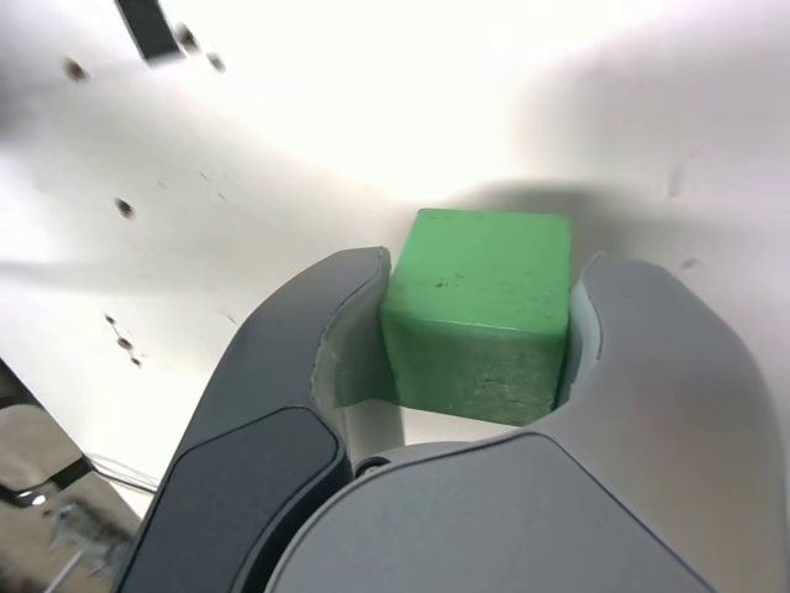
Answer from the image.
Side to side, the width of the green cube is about 38 mm.
